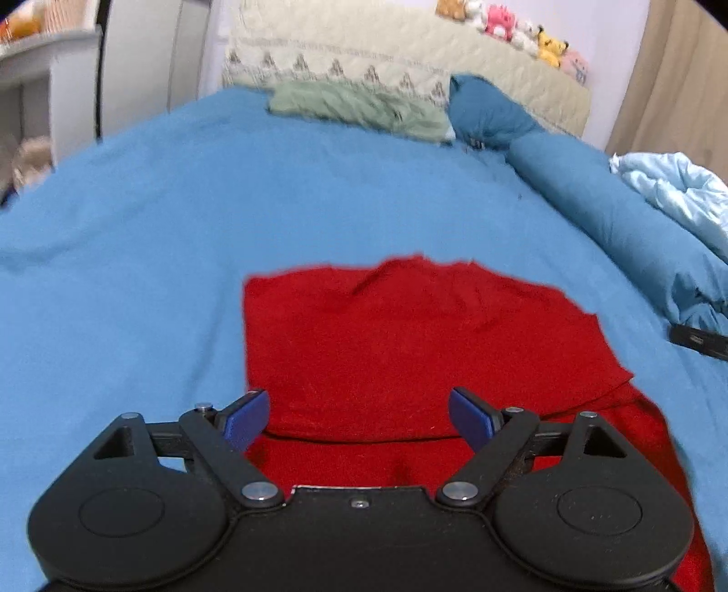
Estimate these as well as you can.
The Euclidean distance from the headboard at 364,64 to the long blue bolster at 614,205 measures 45.1 in.
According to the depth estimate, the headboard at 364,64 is 45.3 in from the camera.
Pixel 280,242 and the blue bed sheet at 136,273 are 6.2 in apart.
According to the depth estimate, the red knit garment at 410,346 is 11.0 in from the camera.
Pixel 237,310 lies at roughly 10.4 in from the camera.
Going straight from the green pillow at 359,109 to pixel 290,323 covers 38.1 in.
